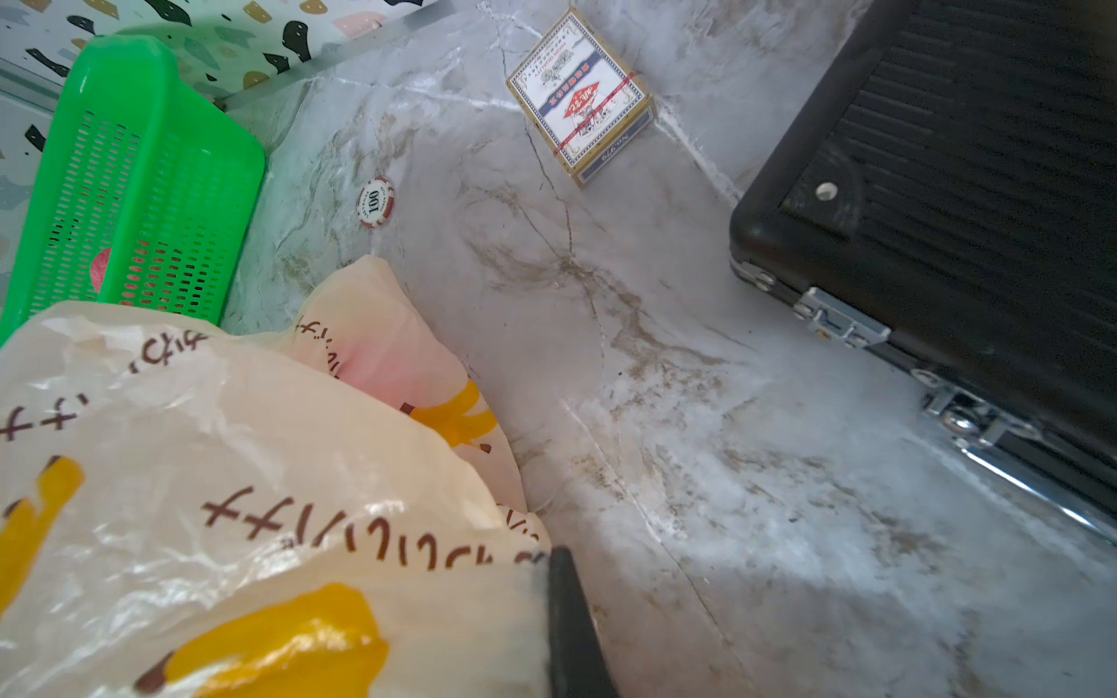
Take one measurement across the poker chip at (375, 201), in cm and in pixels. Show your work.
Real size: about 4.0 cm
Edge pixels: (375, 178), (375, 226)
Size in pixels = 226 - 178 = 48 px
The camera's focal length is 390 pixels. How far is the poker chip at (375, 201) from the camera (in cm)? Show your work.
Distance from the camera = focal length * real size / size in pixels = 390 * 4.0 / 48 = 32.5 cm
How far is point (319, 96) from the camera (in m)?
0.389
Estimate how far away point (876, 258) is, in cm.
12.5
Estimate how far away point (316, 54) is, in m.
0.403
